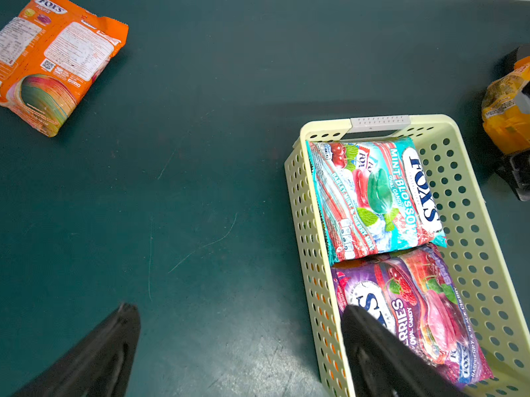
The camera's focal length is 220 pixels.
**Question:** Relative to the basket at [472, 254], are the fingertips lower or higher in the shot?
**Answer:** lower

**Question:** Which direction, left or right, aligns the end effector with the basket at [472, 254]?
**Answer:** right

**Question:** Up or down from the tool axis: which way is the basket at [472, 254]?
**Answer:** down

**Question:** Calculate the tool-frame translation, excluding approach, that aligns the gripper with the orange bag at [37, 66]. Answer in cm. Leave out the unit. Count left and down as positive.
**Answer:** (25.1, -9.4)

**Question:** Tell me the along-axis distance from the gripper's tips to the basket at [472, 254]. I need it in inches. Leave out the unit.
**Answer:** 5.7

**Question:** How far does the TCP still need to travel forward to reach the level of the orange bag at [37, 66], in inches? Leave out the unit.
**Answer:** 9.7

